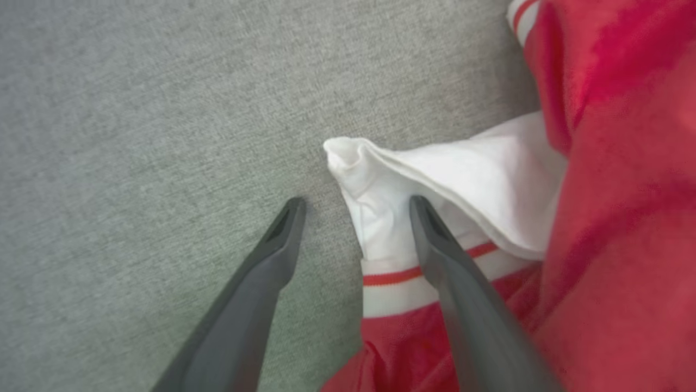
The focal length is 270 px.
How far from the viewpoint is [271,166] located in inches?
3.73

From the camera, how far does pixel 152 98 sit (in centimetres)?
9.0

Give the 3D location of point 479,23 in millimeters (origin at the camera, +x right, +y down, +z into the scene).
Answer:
(50, -61, 97)

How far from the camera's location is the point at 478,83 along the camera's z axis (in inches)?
3.88

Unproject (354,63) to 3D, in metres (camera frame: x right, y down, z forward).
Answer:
(0.003, -0.044, 0.094)

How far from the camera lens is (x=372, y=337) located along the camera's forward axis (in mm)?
100

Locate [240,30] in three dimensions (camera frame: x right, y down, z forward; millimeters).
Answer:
(-37, -55, 91)

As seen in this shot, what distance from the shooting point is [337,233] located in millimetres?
99

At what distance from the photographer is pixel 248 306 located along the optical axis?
0.209 feet

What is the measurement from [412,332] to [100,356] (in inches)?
4.68

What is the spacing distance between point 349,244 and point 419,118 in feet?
0.175

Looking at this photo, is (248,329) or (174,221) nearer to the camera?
(248,329)

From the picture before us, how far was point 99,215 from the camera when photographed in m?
0.091

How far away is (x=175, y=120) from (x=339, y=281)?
0.270 feet

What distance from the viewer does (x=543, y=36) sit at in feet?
0.261

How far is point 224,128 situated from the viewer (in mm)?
93

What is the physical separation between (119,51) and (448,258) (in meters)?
0.128

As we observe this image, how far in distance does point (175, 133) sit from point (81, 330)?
0.083m

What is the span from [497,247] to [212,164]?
0.110m

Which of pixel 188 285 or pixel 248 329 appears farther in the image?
pixel 188 285

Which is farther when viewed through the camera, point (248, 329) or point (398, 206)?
point (398, 206)
